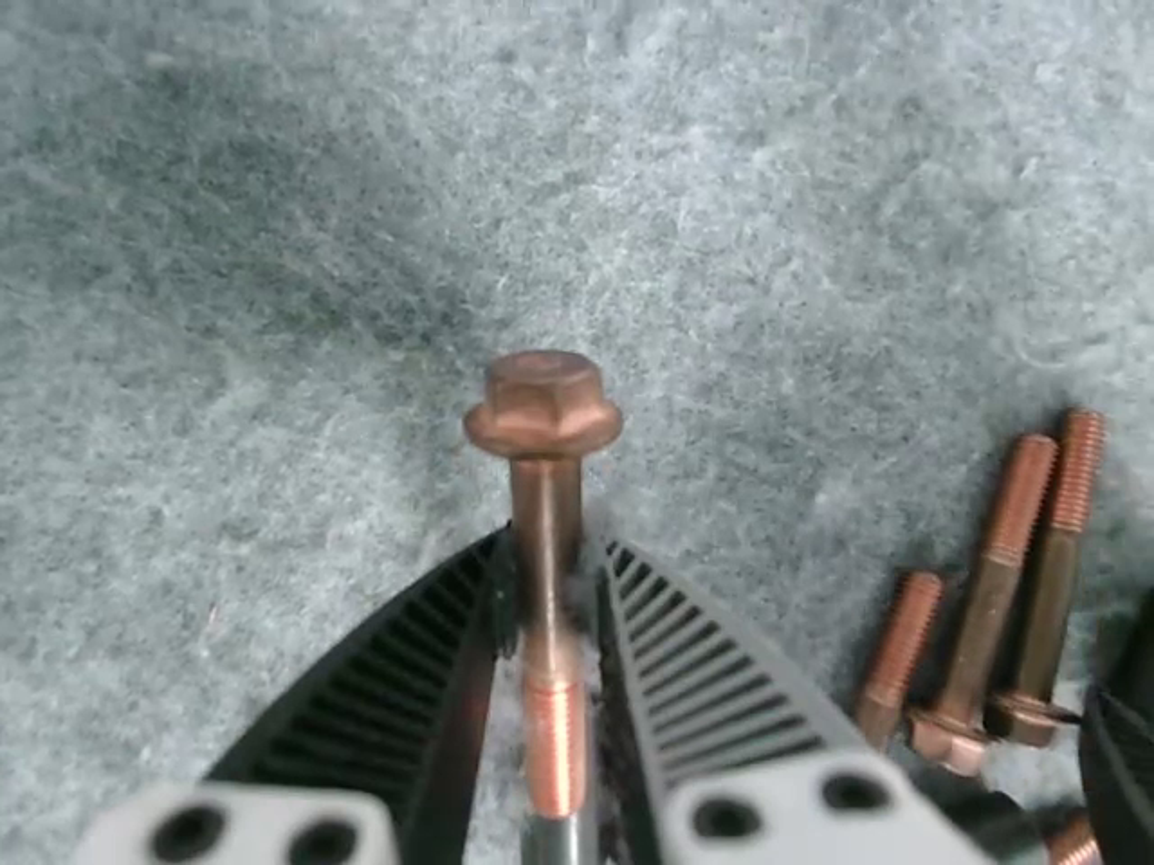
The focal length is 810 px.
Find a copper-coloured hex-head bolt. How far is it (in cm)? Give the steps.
Location: (1023, 712)
Edges: (1024, 742), (1103, 448)
Span in the image = sqrt((1103 - 1024)^2 + (742 - 448)^2) = 304 px
Physical span ≈ 6.6 cm
Distance from the camera = focal length * physical span / span in the image = 810 * 6.6 / 304 = 17.6 cm
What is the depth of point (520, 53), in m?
0.166
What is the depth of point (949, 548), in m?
0.177
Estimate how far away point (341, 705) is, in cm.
9.2
